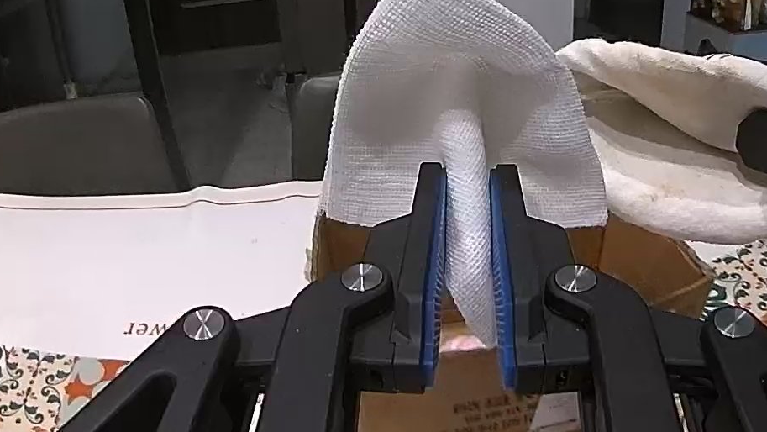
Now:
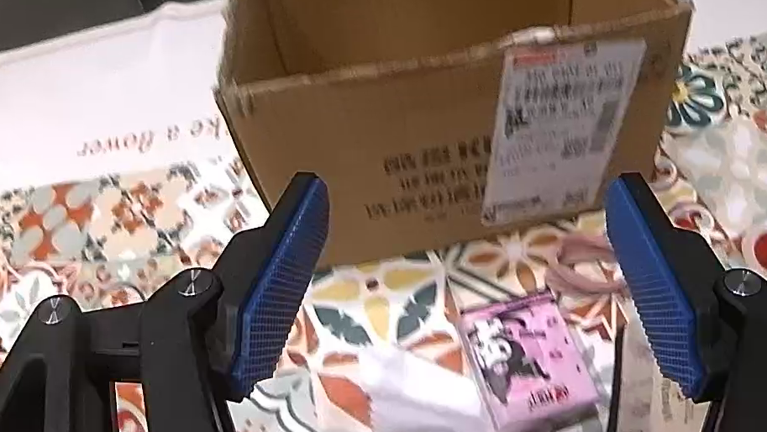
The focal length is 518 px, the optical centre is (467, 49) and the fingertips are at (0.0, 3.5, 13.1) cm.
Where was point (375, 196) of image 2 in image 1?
[440, 426]
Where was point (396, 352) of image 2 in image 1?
out of view
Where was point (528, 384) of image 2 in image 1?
out of view
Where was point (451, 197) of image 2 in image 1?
[505, 425]
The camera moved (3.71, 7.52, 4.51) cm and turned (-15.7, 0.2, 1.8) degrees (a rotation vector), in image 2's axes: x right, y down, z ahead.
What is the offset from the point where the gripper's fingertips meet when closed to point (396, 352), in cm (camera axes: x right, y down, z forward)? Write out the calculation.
Same point in image 1: out of view, so can't triangulate
Depth ≈ 24.1 cm
Right of the camera ≈ -3.8 cm
Down from the camera ≈ 16.2 cm
Offset = (right, down, depth) - fingertips = (-3.8, 16.2, 24.1) - (0.0, 3.5, 13.1) = (-3.8, 12.7, 11.0) cm
Between the fingers? no
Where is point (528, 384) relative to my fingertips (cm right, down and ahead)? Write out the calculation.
Same point in image 1: out of view, so can't triangulate
Depth ≈ 20.4 cm
Right of the camera ≈ 2.9 cm
Down from the camera ≈ 15.7 cm
Offset = (right, down, depth) - fingertips = (2.9, 15.7, 20.4) - (0.0, 3.5, 13.1) = (2.9, 12.2, 7.3) cm
Between the fingers? no
